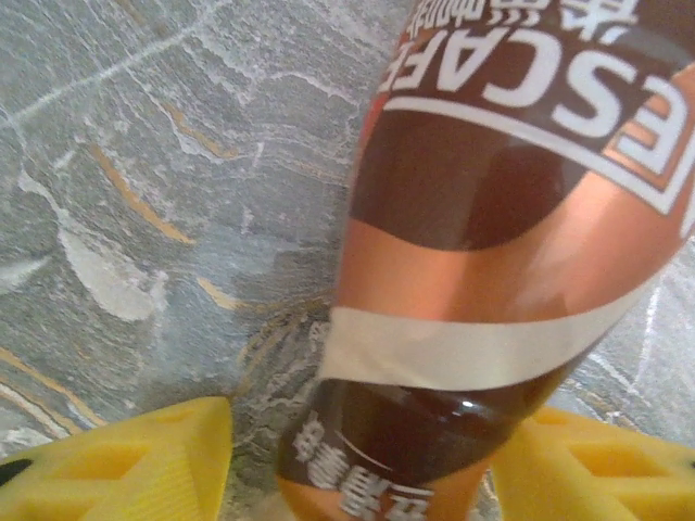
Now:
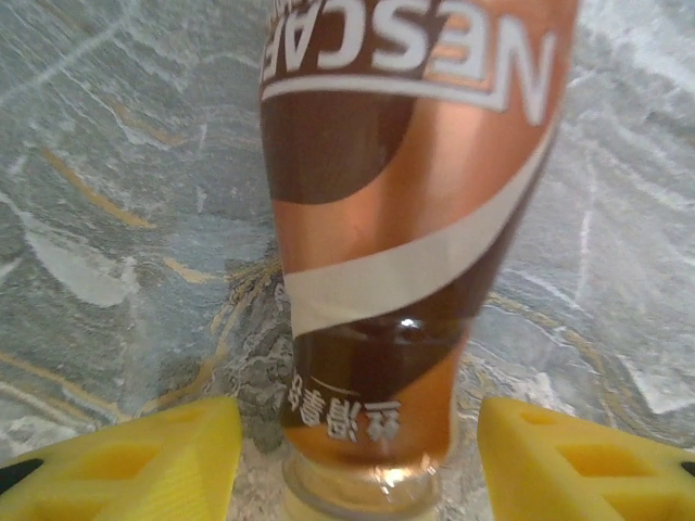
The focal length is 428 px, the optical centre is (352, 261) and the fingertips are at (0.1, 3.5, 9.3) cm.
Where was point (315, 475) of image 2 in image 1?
out of view
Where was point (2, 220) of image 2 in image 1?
[38, 215]
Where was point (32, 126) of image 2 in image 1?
[85, 122]
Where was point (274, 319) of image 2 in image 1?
[305, 360]
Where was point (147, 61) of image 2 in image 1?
[213, 70]
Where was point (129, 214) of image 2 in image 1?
[169, 226]
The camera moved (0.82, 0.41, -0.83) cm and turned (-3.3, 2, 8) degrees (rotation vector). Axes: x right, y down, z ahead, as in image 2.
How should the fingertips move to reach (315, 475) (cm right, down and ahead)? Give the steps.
In image 1: out of view, so can't triangulate
Depth by eye ≈ 8.2 cm
Right of the camera = (x - centre x) · depth / focal length = (315 - 352) · 8.2 / 428 = -0.7 cm
Down from the camera = (y - centre y) · depth / focal length = (475 - 261) · 8.2 / 428 = 4.1 cm
Offset = (right, down, depth) - fingertips = (-0.7, 4.1, 8.2) - (0.1, 3.5, 9.3) = (-0.8, 0.6, -1.1) cm
Between the fingers? yes
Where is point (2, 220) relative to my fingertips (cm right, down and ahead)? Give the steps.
In image 1: (38, 215)
Lens distortion: small
Without the rotation = (38, 215) rotated by (3.3, -2, -8) degrees = (8, 235)
Shift in y = 235 - 220 = 15 px
Pixels from centre = 235 - 261 = -26 px
Depth = (focal length · move down - pixels from centre · move ahead) / shift = (428 · 0.41 - (-26) · (-0.83)) / 15 = (175.48 - 21.58) / 15 = 153.9 / 15 = 10.3 cm
Right of the camera ≈ -8.6 cm
Down from the camera ≈ -1.0 cm
Offset = (right, down, depth) - fingertips = (-8.6, -1.0, 10.3) - (0.1, 3.5, 9.3) = (-8.7, -4.5, 1.0) cm
Between the fingers? no
